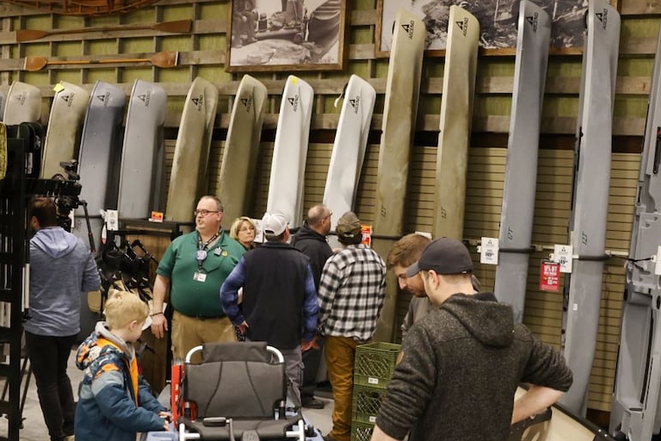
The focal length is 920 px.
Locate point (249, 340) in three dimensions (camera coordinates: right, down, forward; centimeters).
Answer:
(-45, 69, 529)

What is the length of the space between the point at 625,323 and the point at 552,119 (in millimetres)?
1597

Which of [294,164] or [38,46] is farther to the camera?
[38,46]

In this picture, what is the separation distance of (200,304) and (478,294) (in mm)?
3304

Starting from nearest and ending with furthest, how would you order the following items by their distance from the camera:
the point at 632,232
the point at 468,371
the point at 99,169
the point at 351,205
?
the point at 468,371
the point at 632,232
the point at 351,205
the point at 99,169

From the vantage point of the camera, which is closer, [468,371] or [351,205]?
[468,371]

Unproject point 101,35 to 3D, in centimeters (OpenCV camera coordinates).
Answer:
(-219, -177, 943)

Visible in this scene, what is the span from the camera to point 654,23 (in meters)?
6.29

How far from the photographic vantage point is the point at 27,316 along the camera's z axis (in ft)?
17.4

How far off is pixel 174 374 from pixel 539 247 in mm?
3430

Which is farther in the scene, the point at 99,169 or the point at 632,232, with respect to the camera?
the point at 99,169

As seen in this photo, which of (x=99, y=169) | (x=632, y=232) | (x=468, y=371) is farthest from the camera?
(x=99, y=169)

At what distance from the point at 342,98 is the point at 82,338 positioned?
9.71ft

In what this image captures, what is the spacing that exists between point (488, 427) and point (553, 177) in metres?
4.26

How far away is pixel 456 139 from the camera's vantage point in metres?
6.68

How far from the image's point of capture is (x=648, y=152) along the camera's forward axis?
5897 mm

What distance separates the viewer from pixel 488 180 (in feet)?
22.5

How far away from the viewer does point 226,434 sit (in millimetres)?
3448

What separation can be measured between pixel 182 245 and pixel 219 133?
2.83m

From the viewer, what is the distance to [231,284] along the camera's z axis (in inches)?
213

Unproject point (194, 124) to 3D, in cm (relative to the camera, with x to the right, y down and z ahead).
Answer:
(-114, -81, 818)

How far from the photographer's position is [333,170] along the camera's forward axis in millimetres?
7252

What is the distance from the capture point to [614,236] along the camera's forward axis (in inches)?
246
